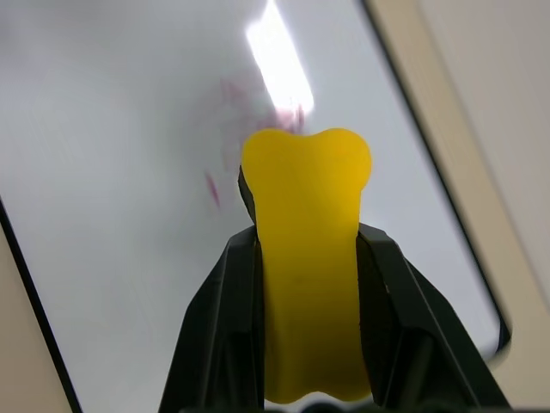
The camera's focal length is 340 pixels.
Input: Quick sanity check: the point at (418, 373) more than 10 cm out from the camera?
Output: no
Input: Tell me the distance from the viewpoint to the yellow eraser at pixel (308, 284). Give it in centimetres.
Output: roughly 8.0 cm
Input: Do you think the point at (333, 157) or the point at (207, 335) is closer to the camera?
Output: the point at (207, 335)
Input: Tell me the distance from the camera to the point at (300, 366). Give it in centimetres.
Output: roughly 8.0 cm
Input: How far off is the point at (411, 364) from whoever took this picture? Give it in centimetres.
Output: roughly 6.3 cm
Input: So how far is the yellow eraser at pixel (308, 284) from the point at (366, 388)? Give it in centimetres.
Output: roughly 2.8 cm
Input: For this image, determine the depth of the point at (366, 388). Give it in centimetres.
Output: roughly 7.9 cm
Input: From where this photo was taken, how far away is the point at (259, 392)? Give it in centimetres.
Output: roughly 6.7 cm
